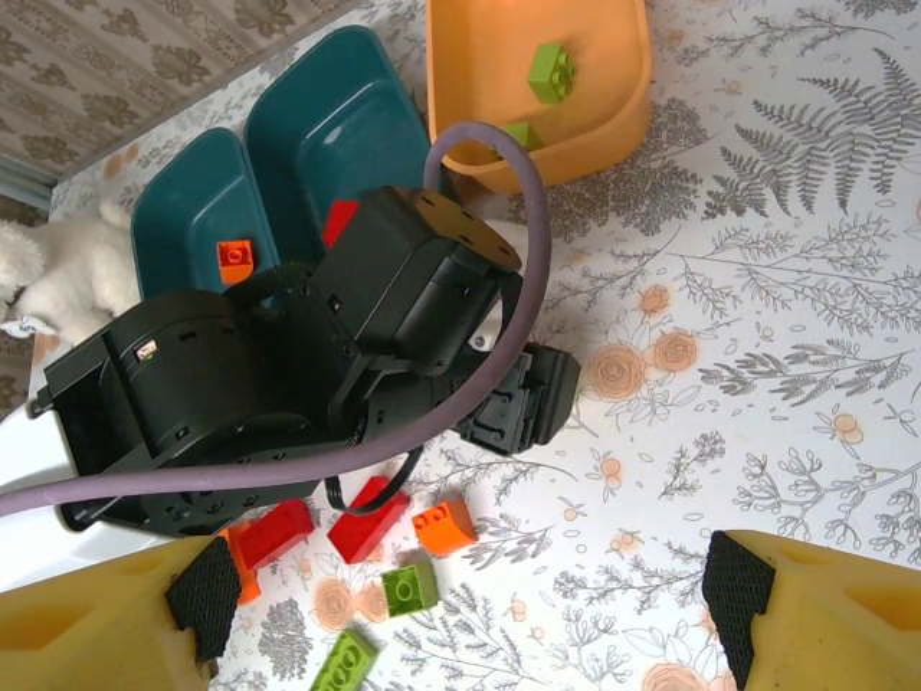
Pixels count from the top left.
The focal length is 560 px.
Query: I'm curious how wide the glossy square green lego at column 551, row 72 is. In m, please. A rough figure will do.
Result: 0.03
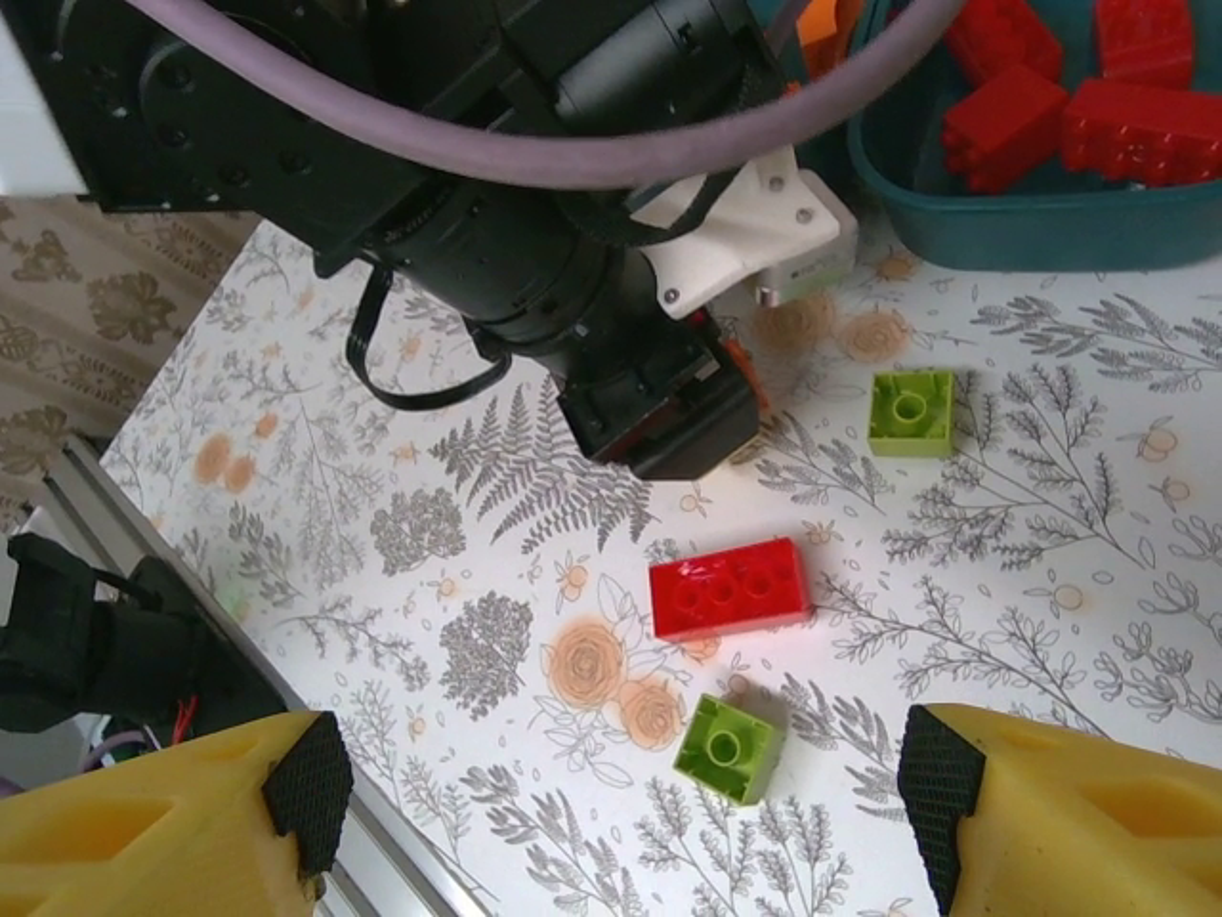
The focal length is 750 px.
Query: I'm curious how wide the green lego at column 732, row 749 is. In m, please. A rough figure will do.
Result: 0.03
